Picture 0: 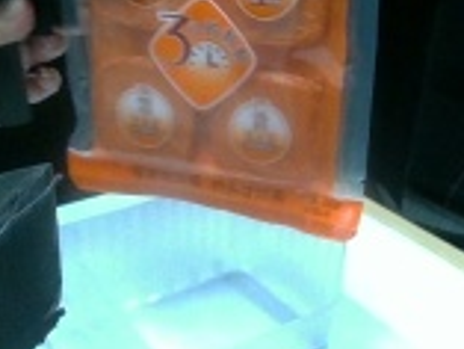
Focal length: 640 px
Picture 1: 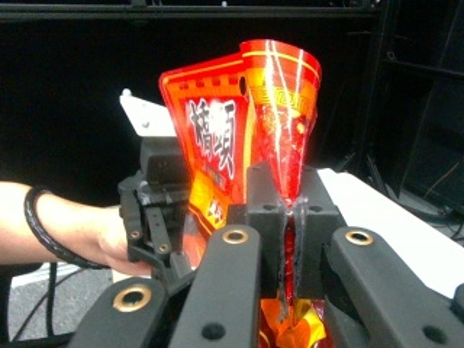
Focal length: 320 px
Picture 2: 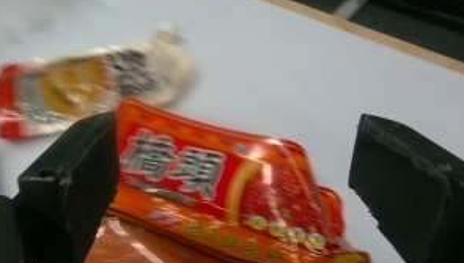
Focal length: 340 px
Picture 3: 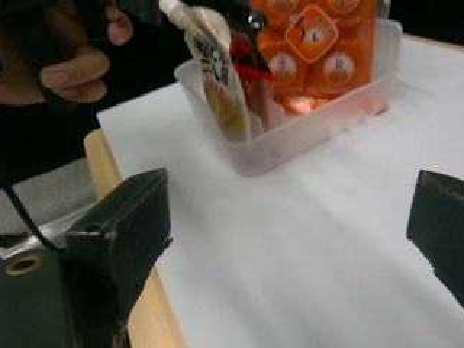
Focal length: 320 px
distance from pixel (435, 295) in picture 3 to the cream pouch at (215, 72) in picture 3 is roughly 0.252 m
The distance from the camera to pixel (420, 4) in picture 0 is 1.645 m.
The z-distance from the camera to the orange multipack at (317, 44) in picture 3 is 0.362 m.
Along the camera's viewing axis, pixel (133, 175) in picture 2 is 0.220 m out.
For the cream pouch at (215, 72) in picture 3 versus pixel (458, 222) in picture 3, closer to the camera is pixel (458, 222) in picture 3.
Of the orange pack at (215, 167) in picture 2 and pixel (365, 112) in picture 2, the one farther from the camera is pixel (365, 112) in picture 2.
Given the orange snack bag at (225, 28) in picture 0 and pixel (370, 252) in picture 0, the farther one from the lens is pixel (370, 252) in picture 0.
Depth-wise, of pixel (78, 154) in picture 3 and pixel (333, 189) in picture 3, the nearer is pixel (333, 189) in picture 3.
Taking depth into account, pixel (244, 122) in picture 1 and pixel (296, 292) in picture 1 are 0.063 m apart.
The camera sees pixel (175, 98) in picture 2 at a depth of 0.287 m.
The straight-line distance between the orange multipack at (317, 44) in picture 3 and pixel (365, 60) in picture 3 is 0.059 m.
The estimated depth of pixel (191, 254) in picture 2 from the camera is 0.186 m.
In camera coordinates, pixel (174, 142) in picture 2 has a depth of 0.234 m.
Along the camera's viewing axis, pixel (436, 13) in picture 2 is 1.677 m out.
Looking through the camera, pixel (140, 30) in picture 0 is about 0.355 m away.
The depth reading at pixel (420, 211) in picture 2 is 0.075 m.
